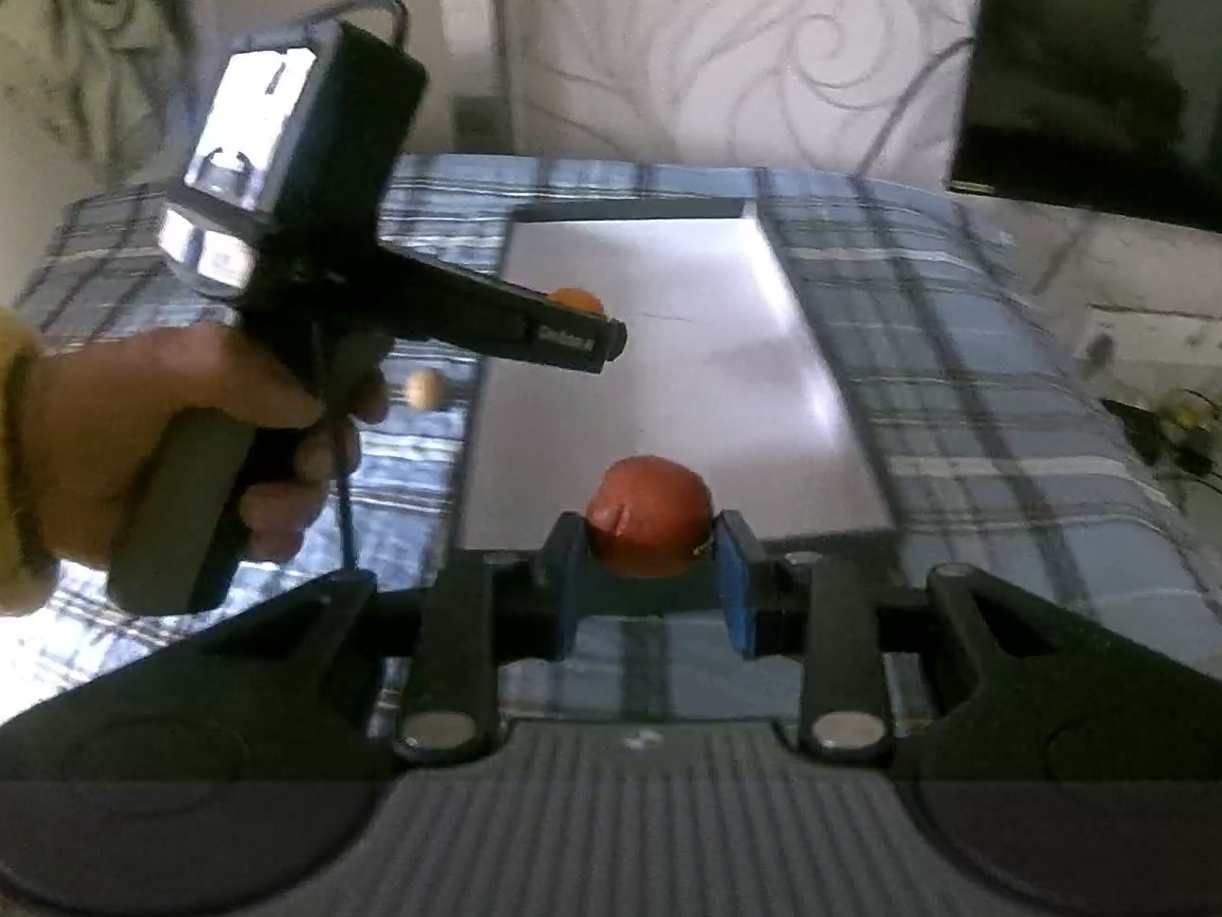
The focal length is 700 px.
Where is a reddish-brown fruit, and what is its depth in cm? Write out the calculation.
Pixel: (652, 508)
Edge pixels: (649, 456), (649, 576)
Size in the image = 576 - 456 = 120 px
Real size ≈ 2.5 cm
Distance = focal length × real size / size in the image = 700 × 2.5 / 120 = 14.6 cm
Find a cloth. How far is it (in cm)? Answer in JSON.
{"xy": [87, 48], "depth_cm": 50.1}
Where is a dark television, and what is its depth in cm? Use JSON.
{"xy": [1181, 48], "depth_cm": 51.9}
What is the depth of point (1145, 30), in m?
0.517
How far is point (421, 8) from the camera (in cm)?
60.5
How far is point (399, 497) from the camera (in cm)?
31.4
